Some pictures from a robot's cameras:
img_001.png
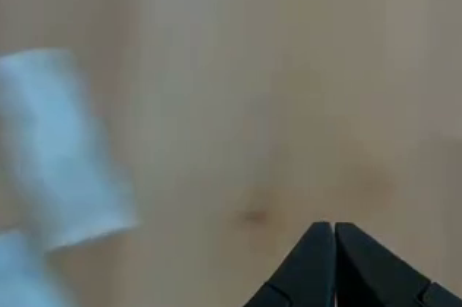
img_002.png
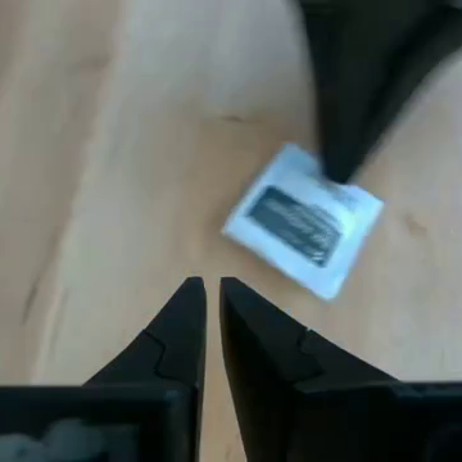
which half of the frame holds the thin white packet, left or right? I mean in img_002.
right
